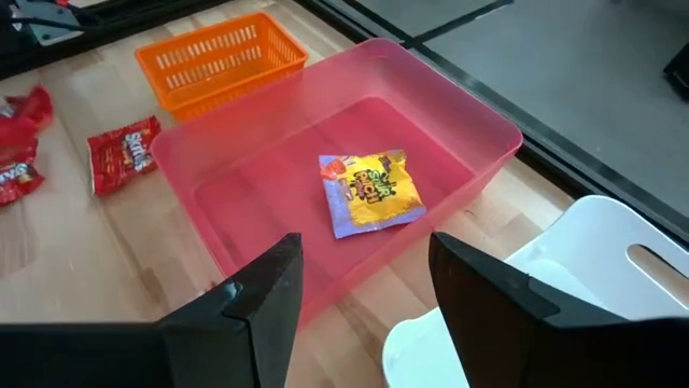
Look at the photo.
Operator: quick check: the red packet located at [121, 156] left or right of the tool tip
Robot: left
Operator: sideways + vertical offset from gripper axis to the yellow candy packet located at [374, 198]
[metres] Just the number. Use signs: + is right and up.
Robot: [0.02, -0.06]
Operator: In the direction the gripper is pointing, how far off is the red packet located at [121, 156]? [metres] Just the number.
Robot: 0.24
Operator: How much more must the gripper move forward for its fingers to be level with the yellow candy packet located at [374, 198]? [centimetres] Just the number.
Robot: 19
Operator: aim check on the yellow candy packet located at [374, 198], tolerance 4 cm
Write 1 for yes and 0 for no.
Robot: 0
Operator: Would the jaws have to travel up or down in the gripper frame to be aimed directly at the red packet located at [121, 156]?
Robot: down
